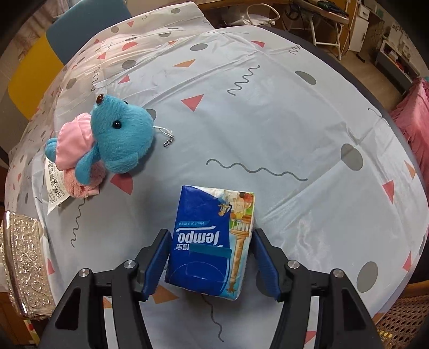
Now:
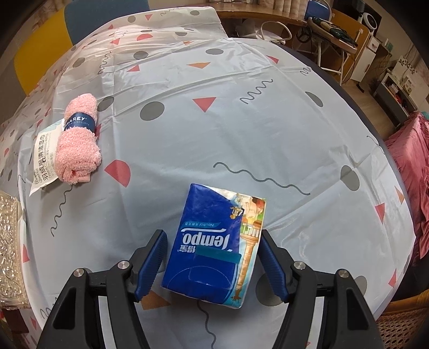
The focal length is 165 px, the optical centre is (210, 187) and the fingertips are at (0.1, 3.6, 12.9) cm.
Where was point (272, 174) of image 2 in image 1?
[265, 164]
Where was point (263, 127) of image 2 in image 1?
[253, 116]
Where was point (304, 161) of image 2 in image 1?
[297, 145]
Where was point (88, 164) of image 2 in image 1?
[94, 178]
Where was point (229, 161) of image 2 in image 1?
[220, 156]
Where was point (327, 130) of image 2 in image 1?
[321, 109]
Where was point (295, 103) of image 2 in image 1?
[284, 86]
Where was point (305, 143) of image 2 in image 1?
[297, 125]
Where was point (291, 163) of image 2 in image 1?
[285, 149]
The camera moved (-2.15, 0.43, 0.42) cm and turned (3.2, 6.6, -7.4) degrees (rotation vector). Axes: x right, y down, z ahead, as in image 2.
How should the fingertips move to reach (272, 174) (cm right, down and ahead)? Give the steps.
Match in image 1: (265, 164)
Lens distortion: small
With the camera's turn undone = (265, 164) rotated by (-3.2, -6.6, 7.4) degrees = (246, 180)
Shift in x = 246 - 272 = -26 px
Pixels from centre = 246 - 210 = 36 px
Depth = (focal length * move right - pixels from centre * move ahead) / shift = (165 * (-2.15) - 36 * 0.42) / (-26) = (-354.75 - 15.12) / (-26) = -369.87 / (-26) = 14.2 cm
Right of the camera ~ 5.6 cm
Down from the camera ~ -1.1 cm
Offset = (right, down, depth) - fingertips = (5.6, -1.1, 14.2) - (0.1, 3.6, 12.9) = (5.5, -4.7, 1.3) cm
If I closed now, would that point be between the fingertips? no
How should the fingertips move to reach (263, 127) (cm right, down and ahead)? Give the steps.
Match in image 1: (253, 116)
Lens distortion: small
With the camera's turn undone = (253, 116) rotated by (-3.2, -6.6, 7.4) degrees = (240, 133)
Shift in x = 240 - 263 = -23 px
Pixels from centre = 240 - 210 = 30 px
Depth = (focal length * move right - pixels from centre * move ahead) / shift = (165 * (-2.15) - 30 * 0.42) / (-23) = (-354.75 - 12.6) / (-23) = -367.35 / (-23) = 16.0 cm
Right of the camera ~ 5.6 cm
Down from the camera ~ -6.4 cm
Offset = (right, down, depth) - fingertips = (5.6, -6.4, 16.0) - (0.1, 3.6, 12.9) = (5.5, -10.0, 3.1) cm
If I closed now, would that point be between the fingertips? no
